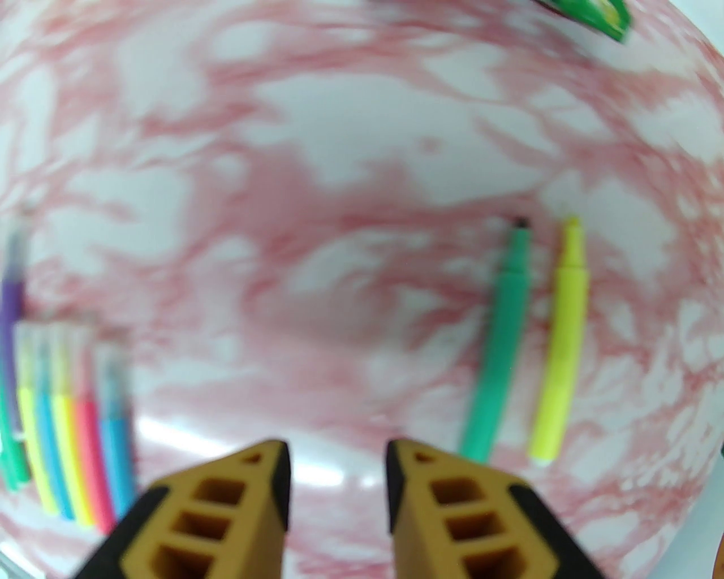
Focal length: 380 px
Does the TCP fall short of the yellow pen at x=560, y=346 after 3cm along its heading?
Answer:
yes
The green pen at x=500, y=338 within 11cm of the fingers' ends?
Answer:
yes
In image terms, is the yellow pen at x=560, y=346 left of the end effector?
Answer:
no
